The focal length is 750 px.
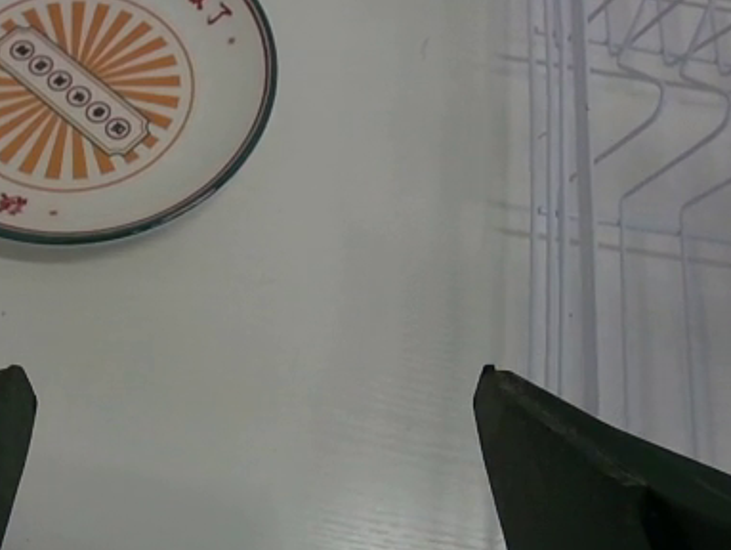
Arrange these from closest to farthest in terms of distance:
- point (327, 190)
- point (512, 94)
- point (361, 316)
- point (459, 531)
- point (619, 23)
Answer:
point (459, 531)
point (361, 316)
point (327, 190)
point (512, 94)
point (619, 23)

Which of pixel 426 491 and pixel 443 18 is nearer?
pixel 426 491

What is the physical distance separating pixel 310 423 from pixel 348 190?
124 millimetres

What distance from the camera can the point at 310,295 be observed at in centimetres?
36.2

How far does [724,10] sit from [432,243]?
0.260m

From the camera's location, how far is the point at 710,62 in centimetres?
46.8

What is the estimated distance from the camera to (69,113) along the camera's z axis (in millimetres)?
375

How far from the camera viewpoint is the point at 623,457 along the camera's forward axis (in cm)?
9.9

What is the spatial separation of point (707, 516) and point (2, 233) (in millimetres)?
333

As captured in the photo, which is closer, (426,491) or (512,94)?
(426,491)

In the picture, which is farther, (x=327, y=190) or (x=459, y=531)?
(x=327, y=190)

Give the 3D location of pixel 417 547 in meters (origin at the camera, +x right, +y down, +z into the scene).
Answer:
(0.022, 0.118, 0.324)

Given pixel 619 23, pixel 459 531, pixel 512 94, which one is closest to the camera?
pixel 459 531

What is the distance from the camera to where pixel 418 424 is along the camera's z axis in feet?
1.135

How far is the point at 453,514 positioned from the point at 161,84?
26.0cm

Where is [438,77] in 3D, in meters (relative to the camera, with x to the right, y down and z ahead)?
(0.040, -0.111, 0.430)

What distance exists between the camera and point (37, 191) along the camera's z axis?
13.91 inches

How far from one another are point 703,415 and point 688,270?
77 millimetres

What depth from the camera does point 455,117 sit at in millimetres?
421

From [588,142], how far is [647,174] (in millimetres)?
37

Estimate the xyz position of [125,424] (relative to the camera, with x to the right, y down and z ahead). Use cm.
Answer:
(-10.7, 6.7, 32.1)

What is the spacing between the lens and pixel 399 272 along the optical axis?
0.376 metres

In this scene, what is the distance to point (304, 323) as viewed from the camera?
1.169ft
